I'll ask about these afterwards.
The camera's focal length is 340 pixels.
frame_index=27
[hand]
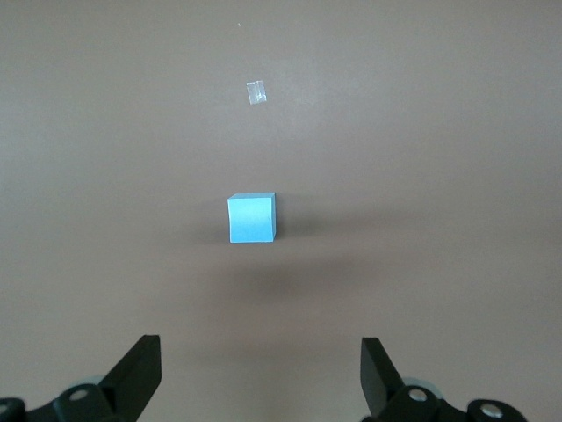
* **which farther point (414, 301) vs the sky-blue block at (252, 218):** point (414, 301)
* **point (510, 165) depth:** 49.4 centimetres
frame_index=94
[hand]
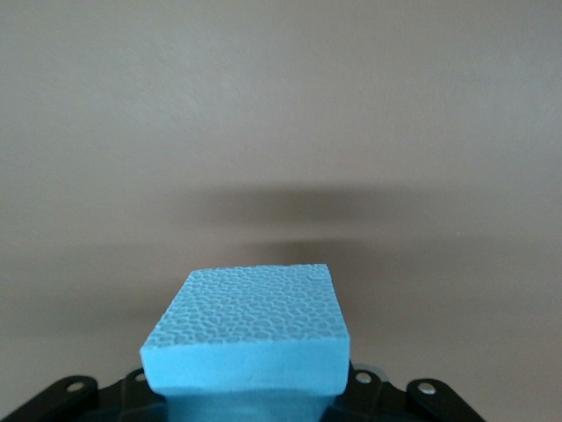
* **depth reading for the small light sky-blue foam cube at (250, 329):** 10.7 centimetres
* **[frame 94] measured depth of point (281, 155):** 27.1 centimetres
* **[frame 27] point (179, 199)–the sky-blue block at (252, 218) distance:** 13.9 centimetres
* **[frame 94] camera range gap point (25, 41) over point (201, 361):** 13.7 centimetres
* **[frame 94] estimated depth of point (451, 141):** 27.1 centimetres
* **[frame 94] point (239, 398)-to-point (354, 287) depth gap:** 19.1 centimetres
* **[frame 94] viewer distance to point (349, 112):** 26.1 centimetres
